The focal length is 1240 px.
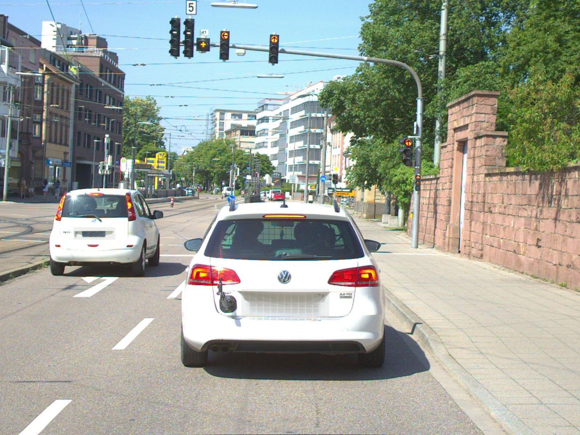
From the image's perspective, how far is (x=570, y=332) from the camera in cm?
1331

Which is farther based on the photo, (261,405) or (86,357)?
(86,357)

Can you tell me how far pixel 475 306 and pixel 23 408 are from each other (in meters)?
8.48

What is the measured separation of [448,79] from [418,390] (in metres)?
37.3

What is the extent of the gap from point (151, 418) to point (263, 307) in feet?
4.63

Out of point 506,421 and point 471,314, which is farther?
point 471,314

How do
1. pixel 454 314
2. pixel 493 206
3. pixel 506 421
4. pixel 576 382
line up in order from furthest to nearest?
pixel 493 206 > pixel 454 314 > pixel 576 382 > pixel 506 421

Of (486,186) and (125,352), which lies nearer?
(125,352)

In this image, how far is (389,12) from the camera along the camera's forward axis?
50.6 meters

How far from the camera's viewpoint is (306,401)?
9.34 m

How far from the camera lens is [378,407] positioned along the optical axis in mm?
9063

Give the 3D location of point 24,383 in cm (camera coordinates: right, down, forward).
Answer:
(-217, 135, 1016)

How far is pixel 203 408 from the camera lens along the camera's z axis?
8.91 m

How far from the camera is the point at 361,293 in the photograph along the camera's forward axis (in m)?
9.75

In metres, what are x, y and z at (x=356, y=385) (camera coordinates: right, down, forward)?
(0.55, 1.37, 10.19)

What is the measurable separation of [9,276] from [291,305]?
11655mm

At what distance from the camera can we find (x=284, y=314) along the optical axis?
983 centimetres

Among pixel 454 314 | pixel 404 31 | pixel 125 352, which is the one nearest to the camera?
pixel 125 352

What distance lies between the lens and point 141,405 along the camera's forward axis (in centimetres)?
900

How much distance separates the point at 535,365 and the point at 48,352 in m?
4.62

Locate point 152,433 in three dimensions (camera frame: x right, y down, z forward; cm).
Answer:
(-89, 139, 802)

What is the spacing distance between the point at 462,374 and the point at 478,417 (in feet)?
6.56

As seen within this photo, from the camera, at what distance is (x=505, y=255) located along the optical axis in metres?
25.9
